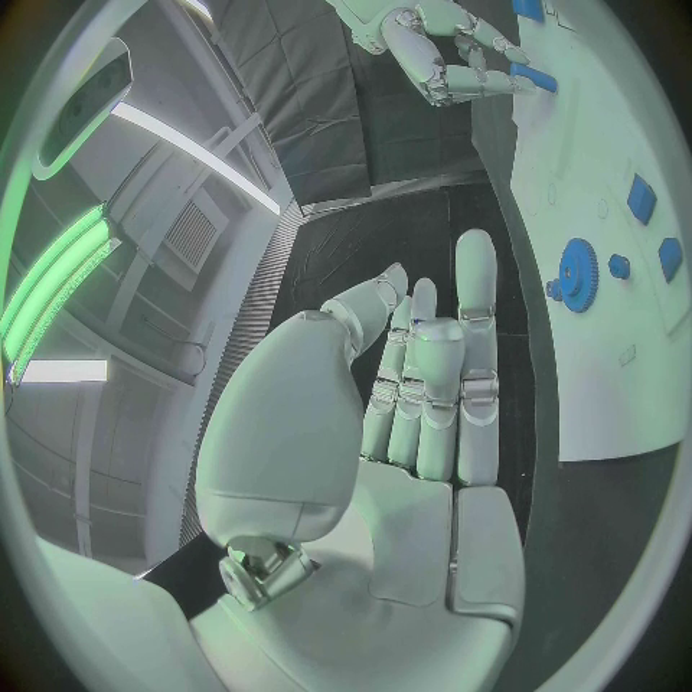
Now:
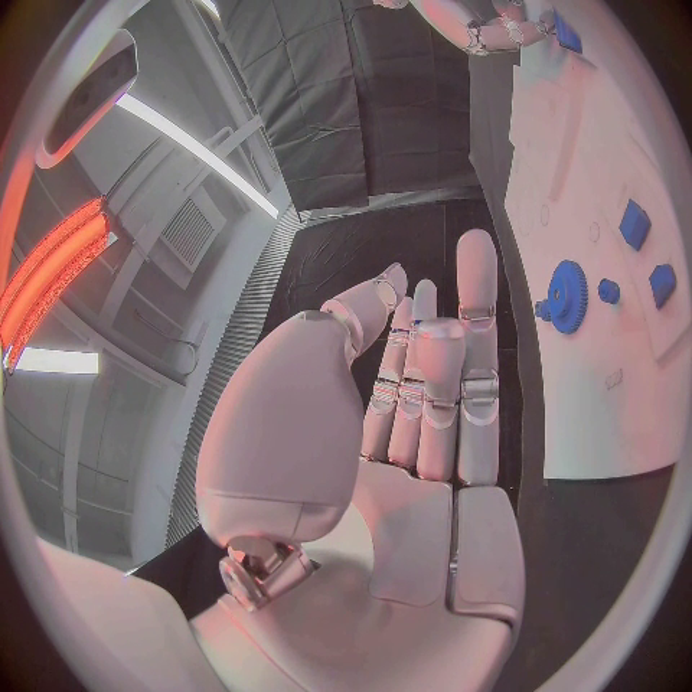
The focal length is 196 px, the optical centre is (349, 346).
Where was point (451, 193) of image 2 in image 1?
[455, 179]
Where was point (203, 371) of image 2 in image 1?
[212, 370]
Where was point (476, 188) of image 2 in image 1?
[480, 172]
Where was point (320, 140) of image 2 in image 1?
[320, 133]
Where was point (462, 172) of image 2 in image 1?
[465, 156]
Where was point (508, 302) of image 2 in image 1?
[517, 285]
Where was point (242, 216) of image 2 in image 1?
[245, 215]
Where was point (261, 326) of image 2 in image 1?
[268, 323]
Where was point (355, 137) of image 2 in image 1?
[355, 128]
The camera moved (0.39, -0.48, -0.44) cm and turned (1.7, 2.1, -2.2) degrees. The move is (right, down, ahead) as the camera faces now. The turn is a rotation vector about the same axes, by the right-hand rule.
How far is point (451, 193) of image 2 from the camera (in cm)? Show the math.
Same point in image 1: (455, 179)
Lens distortion: too large to triangulate
Depth by eye ≈ 93.0 cm
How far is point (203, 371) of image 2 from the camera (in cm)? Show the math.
Same point in image 1: (212, 370)
Lens distortion: too large to triangulate
Depth by eye ≈ 114.3 cm
